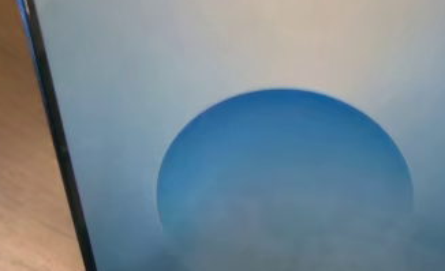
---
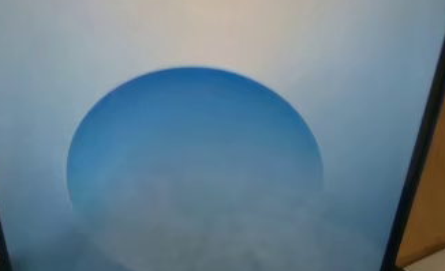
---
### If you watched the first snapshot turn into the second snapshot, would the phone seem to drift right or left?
left

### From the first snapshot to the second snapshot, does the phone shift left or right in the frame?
left

